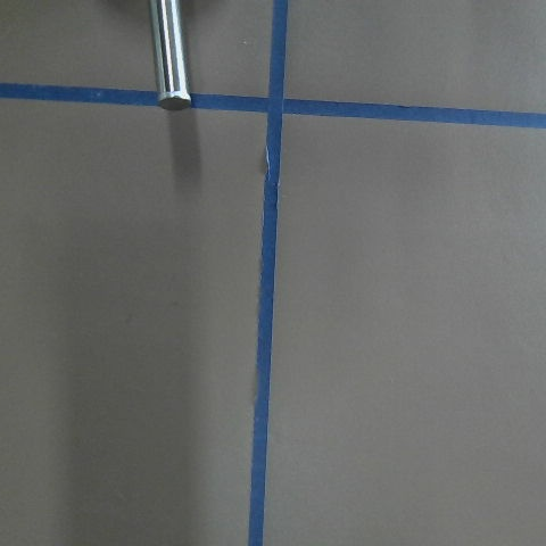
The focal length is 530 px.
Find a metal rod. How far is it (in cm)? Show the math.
Position in the image: (174, 97)
Opposite edges: (155, 55), (184, 53)
Apparent span = sqrt((184 - 155)^2 + (55 - 53)^2) = 29 px
Physical span: about 1.6 cm
Distance from the camera = focal length * physical span / apparent span = 530 * 1.6 / 29 = 29.2 cm
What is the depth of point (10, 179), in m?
0.351
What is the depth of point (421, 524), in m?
0.369
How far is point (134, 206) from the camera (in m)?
0.356
